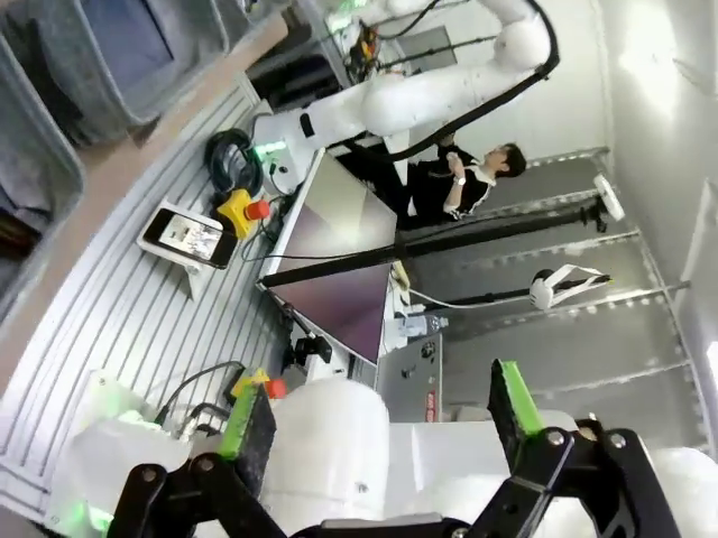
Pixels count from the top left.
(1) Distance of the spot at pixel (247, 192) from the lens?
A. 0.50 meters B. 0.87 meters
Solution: B
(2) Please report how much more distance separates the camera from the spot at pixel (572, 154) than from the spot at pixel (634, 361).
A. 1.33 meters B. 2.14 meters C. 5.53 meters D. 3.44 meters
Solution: A
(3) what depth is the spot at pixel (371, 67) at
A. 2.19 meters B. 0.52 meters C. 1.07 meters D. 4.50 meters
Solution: A
